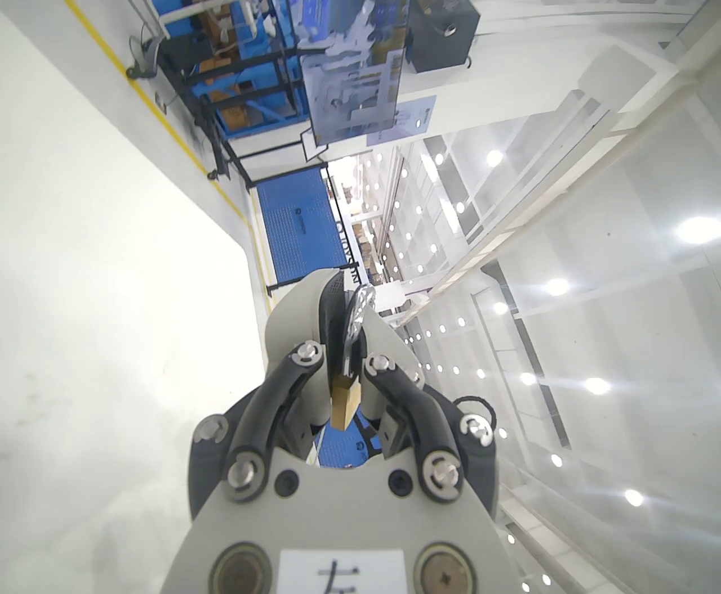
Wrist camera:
1. Between the spot at column 196, row 68 and the spot at column 626, row 270, how far is it? Answer in m.
About 7.77m
2. Between the spot at column 486, row 64 and the spot at column 458, row 336, how far is it? Answer in m.
About 6.93m
3. Between the spot at column 613, row 356 and the spot at column 537, row 502, how far is it? Answer in m.
About 4.43m
4. Compute the depth of the spot at column 196, row 68 in camera coordinates. Answer in m.
About 2.05m
